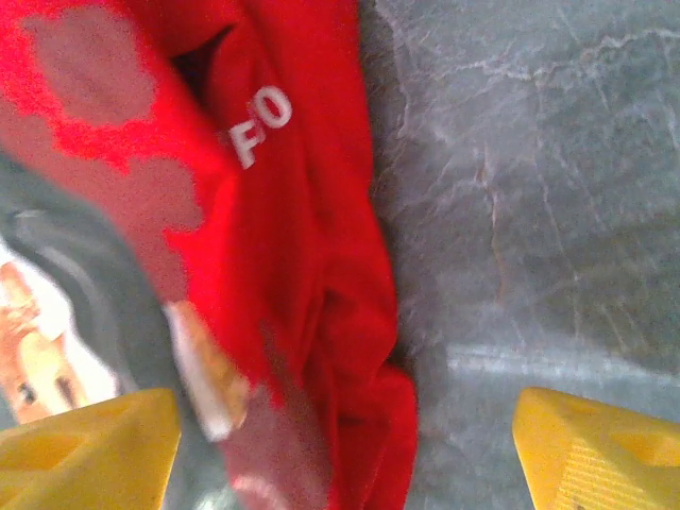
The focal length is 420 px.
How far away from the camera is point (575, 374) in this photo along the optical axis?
0.109 metres

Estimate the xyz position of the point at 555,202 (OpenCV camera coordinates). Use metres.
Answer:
(0.050, -0.012, 0.098)

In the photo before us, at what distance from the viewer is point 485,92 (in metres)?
0.098

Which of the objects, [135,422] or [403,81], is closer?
[135,422]

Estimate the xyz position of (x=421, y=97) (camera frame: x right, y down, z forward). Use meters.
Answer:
(0.020, -0.039, 0.106)

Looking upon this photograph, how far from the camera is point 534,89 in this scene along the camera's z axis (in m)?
0.093

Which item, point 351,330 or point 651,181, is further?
point 351,330

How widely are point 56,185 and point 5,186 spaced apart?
15mm

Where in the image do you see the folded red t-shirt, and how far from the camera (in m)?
(308, 266), 0.099 m

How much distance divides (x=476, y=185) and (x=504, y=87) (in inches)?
0.93

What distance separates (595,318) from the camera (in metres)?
0.102

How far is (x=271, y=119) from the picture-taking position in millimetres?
89

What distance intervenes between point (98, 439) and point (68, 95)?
0.186ft

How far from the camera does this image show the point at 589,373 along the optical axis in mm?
107

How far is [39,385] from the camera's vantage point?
0.568ft

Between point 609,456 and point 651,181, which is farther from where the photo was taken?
point 651,181

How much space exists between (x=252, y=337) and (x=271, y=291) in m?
0.011

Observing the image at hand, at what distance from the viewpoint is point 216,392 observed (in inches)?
3.64
